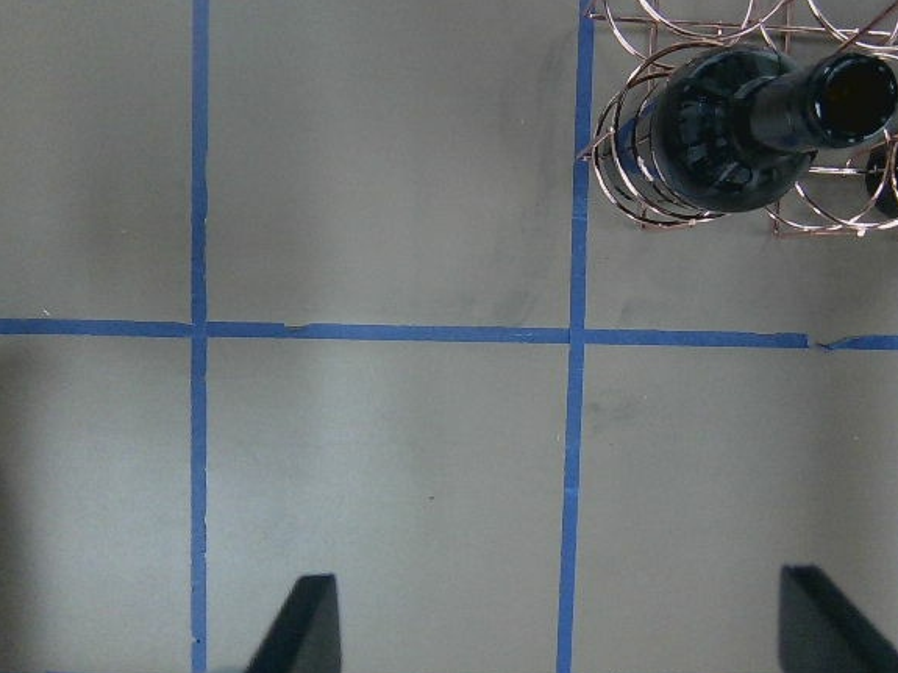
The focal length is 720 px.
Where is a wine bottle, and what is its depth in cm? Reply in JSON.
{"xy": [741, 119], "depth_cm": 27.2}
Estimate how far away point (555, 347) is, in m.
0.47
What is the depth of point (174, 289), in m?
0.46
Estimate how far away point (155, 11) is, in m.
0.45
